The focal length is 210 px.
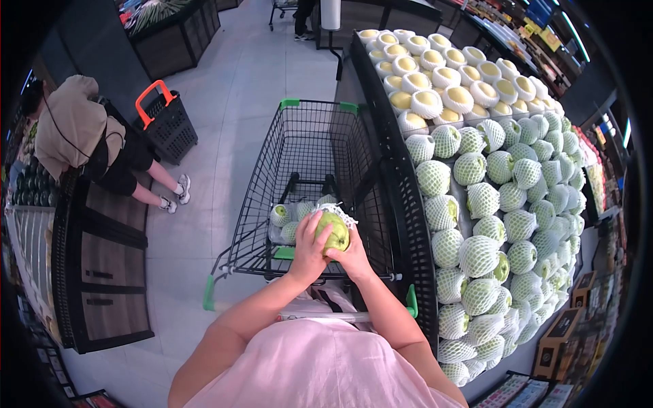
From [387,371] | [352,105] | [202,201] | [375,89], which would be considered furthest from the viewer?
[202,201]

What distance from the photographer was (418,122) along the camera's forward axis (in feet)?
1.820

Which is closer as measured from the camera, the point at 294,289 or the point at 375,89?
the point at 294,289

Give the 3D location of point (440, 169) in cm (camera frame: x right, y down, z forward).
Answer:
(31.0, -9.1, 47.8)

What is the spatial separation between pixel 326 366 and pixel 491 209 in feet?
1.758

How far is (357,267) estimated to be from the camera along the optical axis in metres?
0.396

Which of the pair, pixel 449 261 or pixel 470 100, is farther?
pixel 470 100

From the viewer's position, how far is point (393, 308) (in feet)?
1.250

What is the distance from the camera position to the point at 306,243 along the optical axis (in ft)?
1.293

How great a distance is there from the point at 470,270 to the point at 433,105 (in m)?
0.476

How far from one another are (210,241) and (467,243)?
1519 millimetres

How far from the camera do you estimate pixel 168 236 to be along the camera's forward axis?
4.366 ft

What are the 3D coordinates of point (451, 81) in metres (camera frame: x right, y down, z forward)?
(0.437, -0.416, 0.515)

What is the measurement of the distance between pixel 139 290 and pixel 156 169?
3.162 ft

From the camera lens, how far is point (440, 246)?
1.425 ft

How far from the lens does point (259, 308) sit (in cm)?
36.2

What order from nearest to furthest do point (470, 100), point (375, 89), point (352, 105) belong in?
point (470, 100)
point (375, 89)
point (352, 105)

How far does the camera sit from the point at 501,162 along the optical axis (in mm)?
422

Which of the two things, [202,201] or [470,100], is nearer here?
[470,100]

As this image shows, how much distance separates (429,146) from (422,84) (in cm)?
24.4

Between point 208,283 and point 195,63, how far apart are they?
3.034m

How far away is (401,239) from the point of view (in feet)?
1.892

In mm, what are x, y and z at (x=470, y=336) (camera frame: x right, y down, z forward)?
(375, 334, 347)
